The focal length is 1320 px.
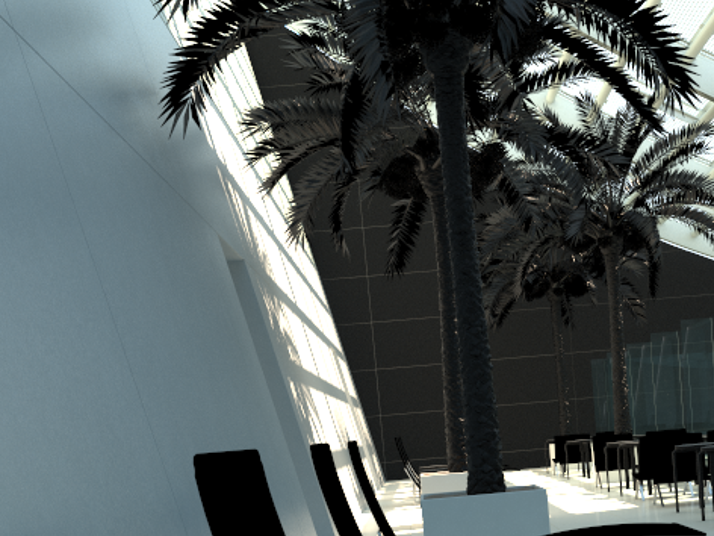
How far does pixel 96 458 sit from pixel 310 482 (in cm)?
951

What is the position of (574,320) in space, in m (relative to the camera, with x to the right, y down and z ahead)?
(5.77, 1.33, 35.48)

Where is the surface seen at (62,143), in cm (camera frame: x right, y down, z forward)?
(-144, -58, 701)

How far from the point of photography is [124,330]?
6.82 m

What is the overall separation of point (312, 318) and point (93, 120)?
17.1m

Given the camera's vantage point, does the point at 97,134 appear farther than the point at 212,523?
Yes

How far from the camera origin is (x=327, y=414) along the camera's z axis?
66.6 feet

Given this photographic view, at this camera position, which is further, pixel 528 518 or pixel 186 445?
pixel 528 518

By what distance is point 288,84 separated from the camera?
36548 millimetres

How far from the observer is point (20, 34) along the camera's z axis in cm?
695

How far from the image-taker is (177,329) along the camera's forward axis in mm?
8543

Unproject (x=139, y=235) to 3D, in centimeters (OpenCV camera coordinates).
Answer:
(-130, -17, 838)

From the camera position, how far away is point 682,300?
3541 centimetres

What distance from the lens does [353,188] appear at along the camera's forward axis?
1424 inches

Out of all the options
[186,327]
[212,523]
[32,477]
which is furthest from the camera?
[186,327]

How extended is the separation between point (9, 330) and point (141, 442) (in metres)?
1.58

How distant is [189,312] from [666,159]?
15760 millimetres

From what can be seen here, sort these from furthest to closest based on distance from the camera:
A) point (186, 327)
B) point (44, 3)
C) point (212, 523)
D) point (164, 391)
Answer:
point (186, 327) → point (44, 3) → point (164, 391) → point (212, 523)

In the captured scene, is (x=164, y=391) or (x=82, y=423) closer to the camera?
(x=82, y=423)

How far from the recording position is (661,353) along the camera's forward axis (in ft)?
79.8

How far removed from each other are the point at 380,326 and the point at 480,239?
10940 mm

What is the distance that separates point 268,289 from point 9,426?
1261cm

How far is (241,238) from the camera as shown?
15.5m
